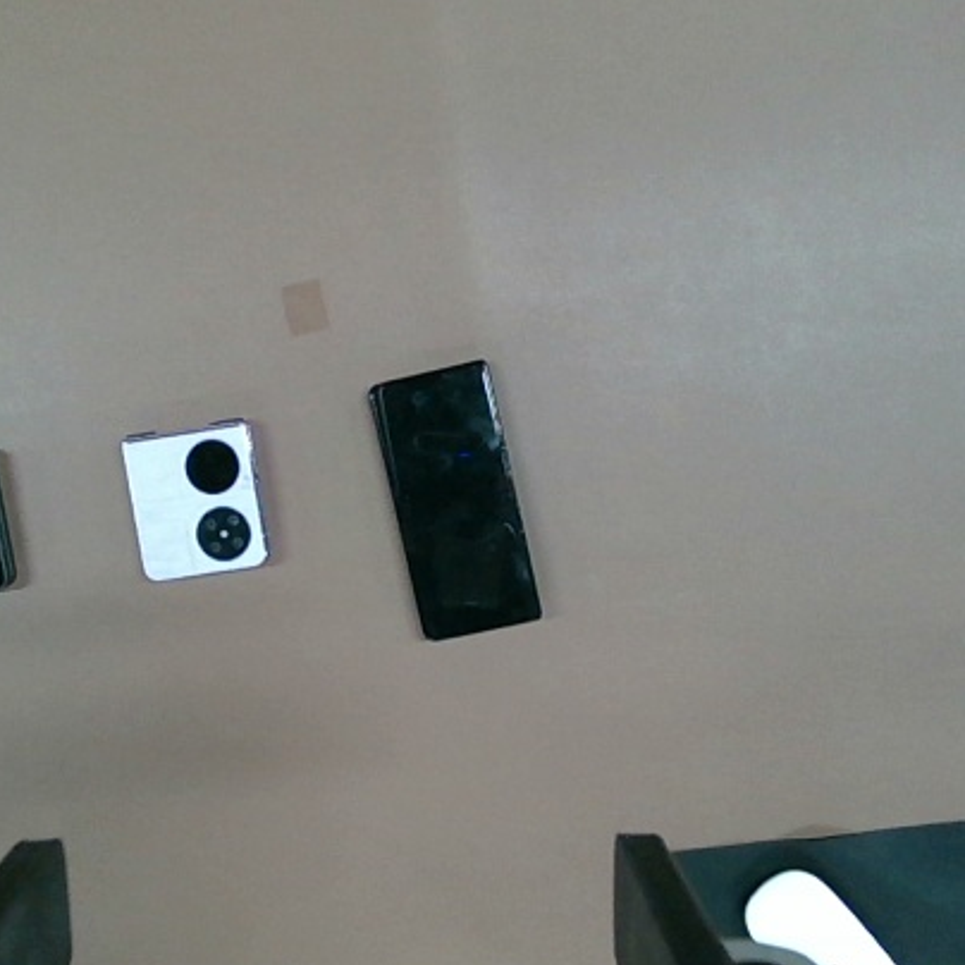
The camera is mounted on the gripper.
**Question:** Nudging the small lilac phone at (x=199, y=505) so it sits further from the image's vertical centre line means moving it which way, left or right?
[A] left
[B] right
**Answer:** A

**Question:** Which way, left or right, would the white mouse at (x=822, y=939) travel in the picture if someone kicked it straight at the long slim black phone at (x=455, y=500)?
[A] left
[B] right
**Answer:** A

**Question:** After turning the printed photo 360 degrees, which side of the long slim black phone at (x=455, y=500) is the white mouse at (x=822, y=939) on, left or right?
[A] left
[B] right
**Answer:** B

